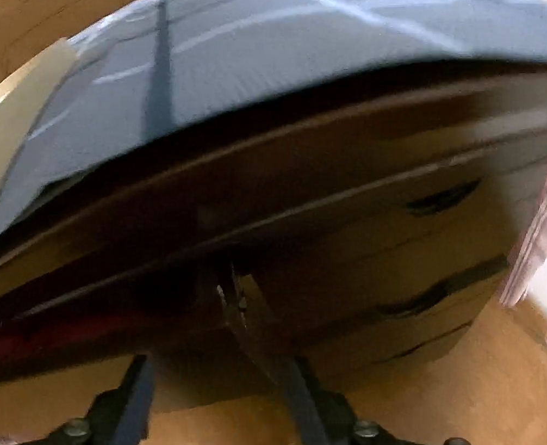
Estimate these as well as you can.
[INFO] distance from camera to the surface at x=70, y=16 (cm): 84
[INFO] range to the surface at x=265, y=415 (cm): 67
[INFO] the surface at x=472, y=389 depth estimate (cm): 60
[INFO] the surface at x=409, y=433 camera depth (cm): 57
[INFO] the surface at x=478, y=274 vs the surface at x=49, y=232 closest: surface at x=49, y=232
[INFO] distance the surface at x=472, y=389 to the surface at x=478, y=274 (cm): 49
